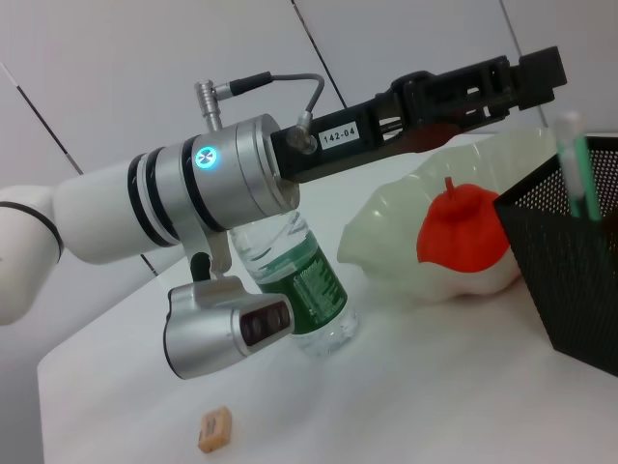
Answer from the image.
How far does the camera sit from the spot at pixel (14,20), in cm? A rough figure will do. 75
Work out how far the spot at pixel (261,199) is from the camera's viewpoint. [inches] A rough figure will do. 13
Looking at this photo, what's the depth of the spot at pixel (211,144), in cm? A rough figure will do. 32
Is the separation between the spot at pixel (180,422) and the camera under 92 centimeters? Yes.
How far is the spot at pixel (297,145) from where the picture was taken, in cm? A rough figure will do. 31
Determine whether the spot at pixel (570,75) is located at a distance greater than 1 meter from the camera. No.
